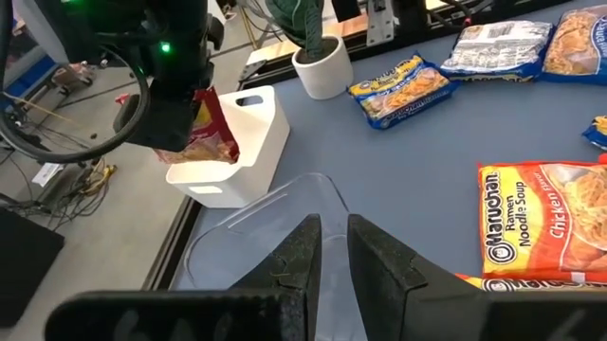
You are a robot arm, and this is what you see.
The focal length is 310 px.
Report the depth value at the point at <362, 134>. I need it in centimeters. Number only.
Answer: 46.8
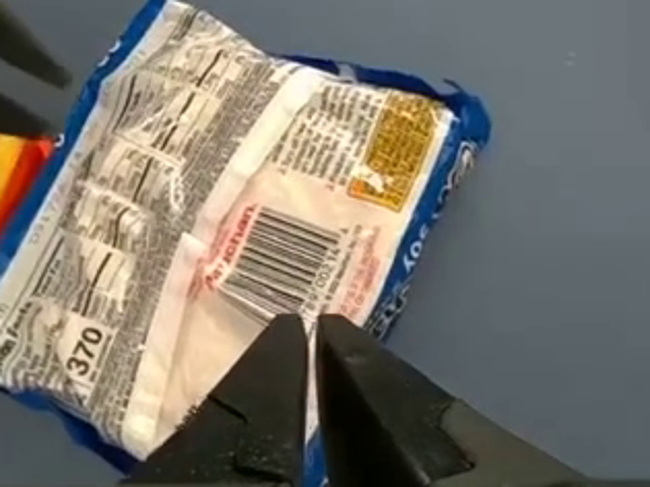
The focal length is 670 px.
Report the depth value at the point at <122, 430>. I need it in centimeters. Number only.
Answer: 15.8
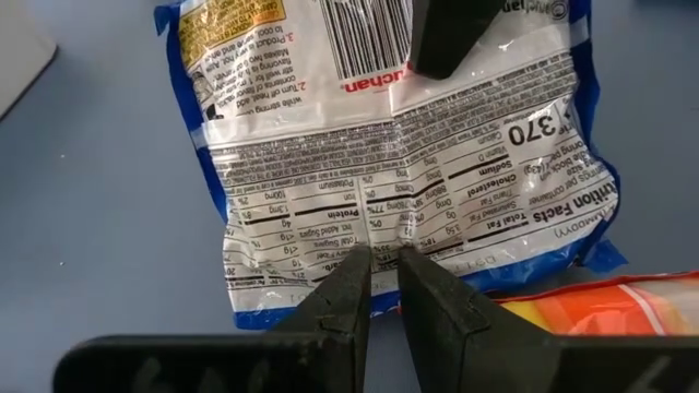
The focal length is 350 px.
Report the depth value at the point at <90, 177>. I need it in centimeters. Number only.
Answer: 18.2
